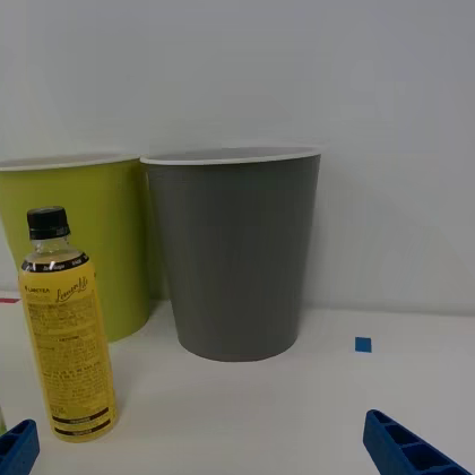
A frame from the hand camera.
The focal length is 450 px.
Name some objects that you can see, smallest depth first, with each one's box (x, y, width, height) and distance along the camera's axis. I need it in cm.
- yellow bottle: [19, 207, 99, 235], 34.5 cm
- gray bin: [141, 148, 179, 213], 44.1 cm

